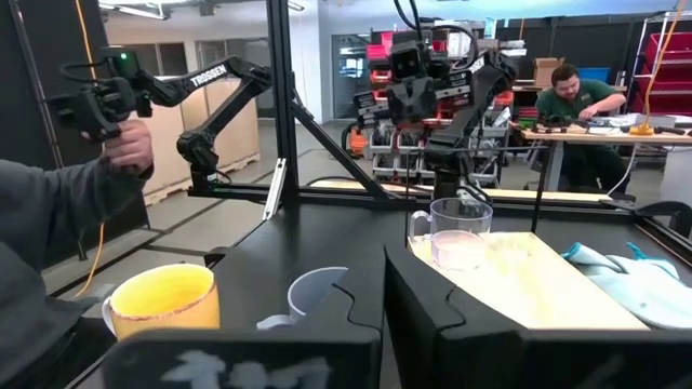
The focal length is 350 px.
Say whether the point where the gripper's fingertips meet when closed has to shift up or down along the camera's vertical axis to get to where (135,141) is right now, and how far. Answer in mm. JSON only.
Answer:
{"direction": "up", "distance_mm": 106}

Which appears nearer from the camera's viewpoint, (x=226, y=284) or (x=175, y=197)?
(x=226, y=284)

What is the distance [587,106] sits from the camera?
2.393 m

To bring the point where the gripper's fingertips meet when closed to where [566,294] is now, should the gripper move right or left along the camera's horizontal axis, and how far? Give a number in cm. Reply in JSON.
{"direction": "right", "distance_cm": 23.4}

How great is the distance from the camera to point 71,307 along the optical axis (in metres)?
0.737

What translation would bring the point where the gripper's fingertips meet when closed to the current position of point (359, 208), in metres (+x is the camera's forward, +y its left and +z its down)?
(0.666, -0.018, 0.004)

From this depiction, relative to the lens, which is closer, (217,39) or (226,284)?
(226,284)

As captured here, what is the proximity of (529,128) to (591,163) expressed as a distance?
0.521 m

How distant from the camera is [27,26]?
190.0 centimetres

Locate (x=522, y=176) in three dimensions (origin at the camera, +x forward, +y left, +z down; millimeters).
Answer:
(3199, -1610, -193)

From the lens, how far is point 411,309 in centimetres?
7.4

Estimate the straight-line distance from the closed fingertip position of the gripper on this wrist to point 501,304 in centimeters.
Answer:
32.5

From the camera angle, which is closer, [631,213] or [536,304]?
[536,304]

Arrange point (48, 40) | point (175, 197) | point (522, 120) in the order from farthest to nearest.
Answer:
point (175, 197), point (522, 120), point (48, 40)

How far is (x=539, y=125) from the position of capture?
2.320 meters

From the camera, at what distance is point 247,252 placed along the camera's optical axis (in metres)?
0.587

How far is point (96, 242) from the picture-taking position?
2348 millimetres

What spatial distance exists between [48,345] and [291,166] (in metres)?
0.546

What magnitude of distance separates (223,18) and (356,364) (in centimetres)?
527.3

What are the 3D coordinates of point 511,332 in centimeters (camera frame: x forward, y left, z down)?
(3.8, -1.8, 1.5)

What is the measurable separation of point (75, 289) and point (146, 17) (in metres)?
3.716

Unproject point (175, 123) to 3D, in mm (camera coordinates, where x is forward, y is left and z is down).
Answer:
(3273, 1598, -693)

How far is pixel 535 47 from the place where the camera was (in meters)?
3.941

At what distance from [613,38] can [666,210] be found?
4.179 meters

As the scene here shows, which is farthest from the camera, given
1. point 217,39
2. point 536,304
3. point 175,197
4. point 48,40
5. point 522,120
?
point 217,39

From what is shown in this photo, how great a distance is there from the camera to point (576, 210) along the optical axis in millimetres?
706

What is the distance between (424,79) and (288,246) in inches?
13.70
